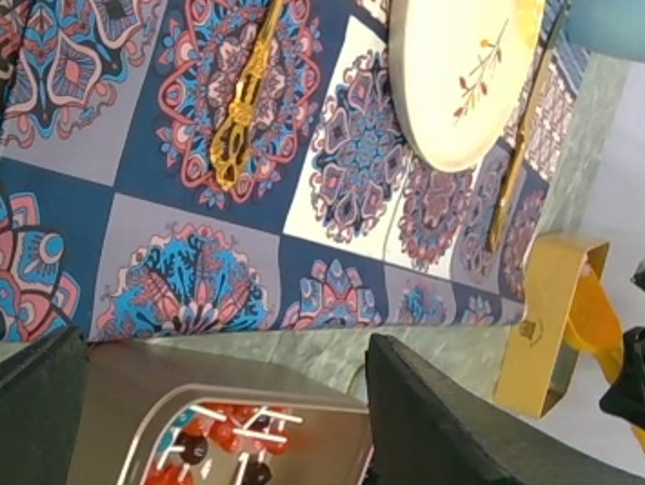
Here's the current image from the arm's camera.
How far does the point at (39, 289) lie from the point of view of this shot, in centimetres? 23.5 cm
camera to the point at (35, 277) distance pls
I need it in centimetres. 23.3 cm
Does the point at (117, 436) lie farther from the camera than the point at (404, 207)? no
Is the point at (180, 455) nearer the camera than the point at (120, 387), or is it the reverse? the point at (120, 387)
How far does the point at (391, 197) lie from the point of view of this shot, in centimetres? 44.9 cm
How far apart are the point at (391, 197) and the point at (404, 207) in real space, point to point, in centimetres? 2.2 cm
